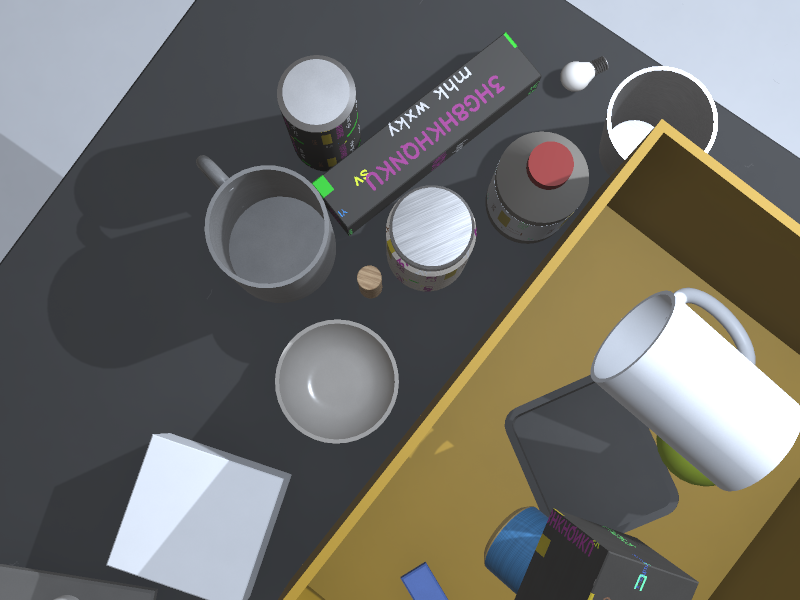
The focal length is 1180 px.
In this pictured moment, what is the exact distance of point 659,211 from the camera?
834 mm

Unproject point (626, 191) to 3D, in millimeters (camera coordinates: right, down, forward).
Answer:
(163, -78, 847)

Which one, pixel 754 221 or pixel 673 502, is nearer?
pixel 754 221

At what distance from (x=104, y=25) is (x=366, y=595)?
1.044 metres

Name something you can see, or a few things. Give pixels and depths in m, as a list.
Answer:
- mug [698, 387]: 0.685 m
- cylinder [369, 281]: 0.848 m

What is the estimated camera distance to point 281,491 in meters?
0.846

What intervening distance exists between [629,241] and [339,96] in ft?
0.874

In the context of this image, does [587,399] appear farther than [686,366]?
Yes

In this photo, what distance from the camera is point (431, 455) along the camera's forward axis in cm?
89.3

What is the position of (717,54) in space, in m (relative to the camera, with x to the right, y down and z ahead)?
(0.442, -0.342, 1.642)

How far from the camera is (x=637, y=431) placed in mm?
824

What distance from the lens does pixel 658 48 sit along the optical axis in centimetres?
164.3

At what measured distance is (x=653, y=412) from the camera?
697mm

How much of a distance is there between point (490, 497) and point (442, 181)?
0.805ft

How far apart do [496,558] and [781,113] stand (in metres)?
1.063

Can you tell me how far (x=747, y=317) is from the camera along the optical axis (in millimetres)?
905

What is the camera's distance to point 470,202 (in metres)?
0.915

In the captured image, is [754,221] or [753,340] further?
[753,340]
